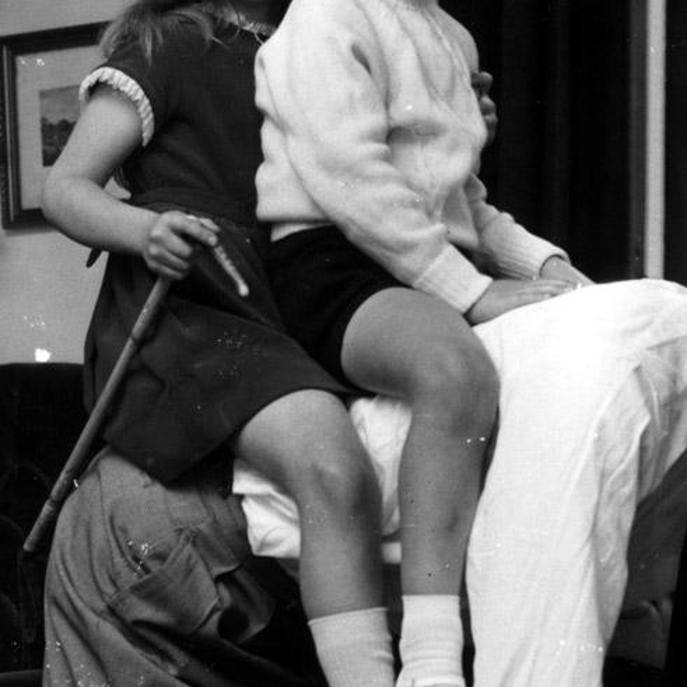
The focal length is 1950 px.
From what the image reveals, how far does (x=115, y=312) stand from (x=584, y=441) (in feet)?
2.69

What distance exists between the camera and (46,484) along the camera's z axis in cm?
370

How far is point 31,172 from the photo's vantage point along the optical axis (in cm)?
472

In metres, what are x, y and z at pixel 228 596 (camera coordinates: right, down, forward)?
(-0.14, 0.31, 2.35)

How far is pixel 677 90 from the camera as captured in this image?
4033mm

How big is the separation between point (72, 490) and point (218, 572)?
0.30 m

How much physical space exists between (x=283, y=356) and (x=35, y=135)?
2.58 meters

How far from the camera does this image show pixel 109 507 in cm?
243

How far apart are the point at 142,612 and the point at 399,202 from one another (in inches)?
23.3

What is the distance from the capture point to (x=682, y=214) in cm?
402

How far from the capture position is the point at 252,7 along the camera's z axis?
2.72 meters

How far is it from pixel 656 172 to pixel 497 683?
2298mm

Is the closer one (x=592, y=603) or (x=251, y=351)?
(x=592, y=603)

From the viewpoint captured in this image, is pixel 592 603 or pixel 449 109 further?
pixel 449 109

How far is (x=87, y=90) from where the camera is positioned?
2.62m

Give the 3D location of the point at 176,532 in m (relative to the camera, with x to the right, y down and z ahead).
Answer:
(-0.20, 0.23, 2.37)

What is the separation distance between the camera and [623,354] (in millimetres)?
2012

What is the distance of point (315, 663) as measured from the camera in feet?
8.18

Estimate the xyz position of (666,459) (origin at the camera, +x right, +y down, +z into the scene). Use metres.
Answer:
(0.35, 0.13, 2.10)

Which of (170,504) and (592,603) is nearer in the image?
(592,603)

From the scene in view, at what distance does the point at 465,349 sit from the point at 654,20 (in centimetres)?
212
